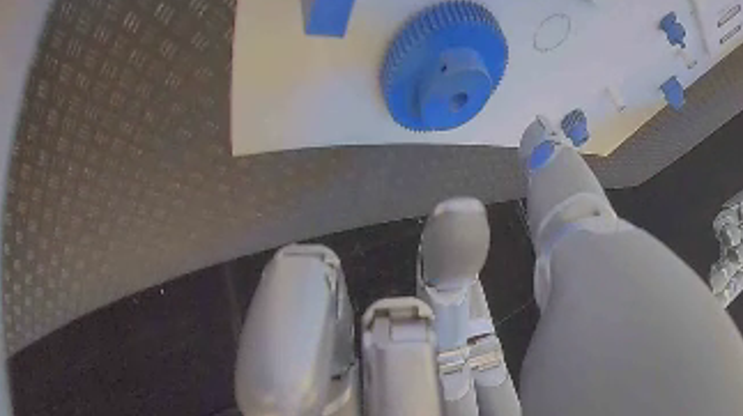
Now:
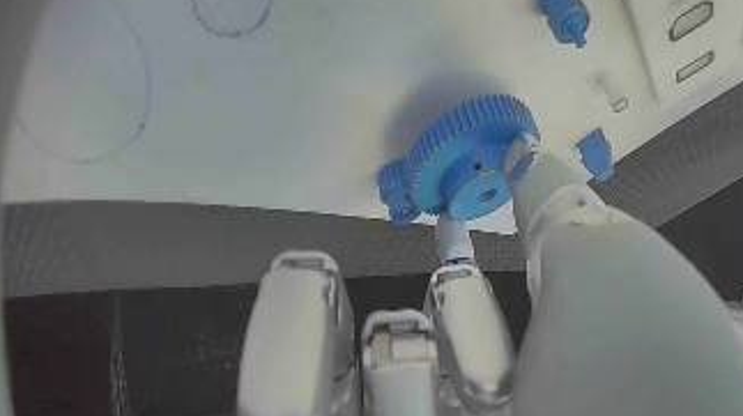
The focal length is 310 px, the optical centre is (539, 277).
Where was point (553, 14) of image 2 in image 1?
[670, 34]
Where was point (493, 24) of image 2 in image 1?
[639, 37]
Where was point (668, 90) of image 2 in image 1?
[715, 48]
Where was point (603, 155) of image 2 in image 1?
[676, 91]
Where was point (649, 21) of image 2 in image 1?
[707, 22]
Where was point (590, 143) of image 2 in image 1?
[668, 86]
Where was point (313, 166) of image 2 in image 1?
[533, 115]
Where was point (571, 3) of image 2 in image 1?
[678, 28]
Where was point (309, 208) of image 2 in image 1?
[515, 143]
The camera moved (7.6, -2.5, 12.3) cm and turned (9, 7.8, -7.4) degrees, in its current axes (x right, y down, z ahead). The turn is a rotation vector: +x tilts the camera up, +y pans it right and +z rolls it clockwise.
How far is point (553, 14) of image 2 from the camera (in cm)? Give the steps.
Same point in image 1: (670, 34)
Lens distortion: too large to triangulate
Estimated depth ≈ 9.0 cm
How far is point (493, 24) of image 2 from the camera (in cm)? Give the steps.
Same point in image 1: (639, 37)
Lens distortion: too large to triangulate
Estimated depth ≈ 9.7 cm
